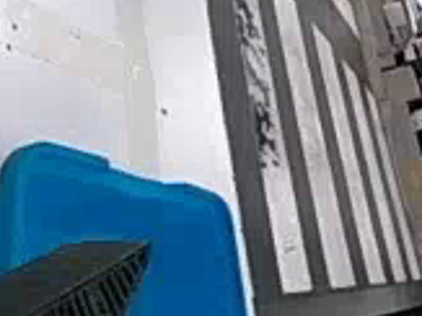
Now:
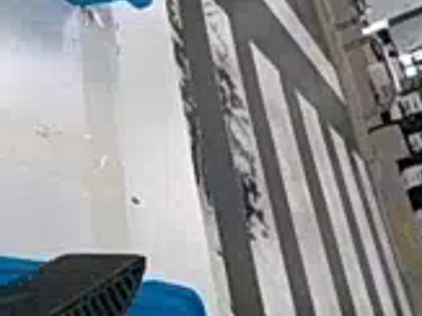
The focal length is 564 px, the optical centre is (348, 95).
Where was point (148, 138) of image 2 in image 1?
[177, 52]
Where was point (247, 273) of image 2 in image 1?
[258, 199]
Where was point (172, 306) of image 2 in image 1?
[202, 211]
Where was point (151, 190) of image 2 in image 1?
[179, 102]
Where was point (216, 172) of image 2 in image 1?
[232, 99]
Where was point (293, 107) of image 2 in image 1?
[309, 40]
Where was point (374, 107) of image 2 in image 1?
[388, 47]
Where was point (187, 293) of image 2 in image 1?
[217, 200]
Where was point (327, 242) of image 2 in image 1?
[336, 176]
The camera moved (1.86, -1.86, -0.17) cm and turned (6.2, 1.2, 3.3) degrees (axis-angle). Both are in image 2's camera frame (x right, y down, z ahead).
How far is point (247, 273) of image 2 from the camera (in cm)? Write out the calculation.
In image 1: (258, 199)
Lens distortion: small
With the camera's turn undone = (258, 199) rotated by (-6.2, -1.2, -3.3) degrees = (251, 270)
Shift in x = 251 − 247 = 4 px, too small to triangulate
Estimated depth ≈ 260.2 cm
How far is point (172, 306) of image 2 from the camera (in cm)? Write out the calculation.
In image 1: (202, 211)
Lens distortion: small
With the camera's turn undone = (202, 211) rotated by (-6.2, -1.2, -3.3) degrees = (194, 286)
Shift in x = 194 − 172 = 22 px
Pixels from centre = 194 − 348 = -154 px
Depth = (focal length × move right − pixels from centre × move ahead) / shift = (564 × 1.86 − (-154) × (-0.17)) / 22 = (1049.04 − 26.18) / 22 = 1022.86 / 22 = 46.5 cm
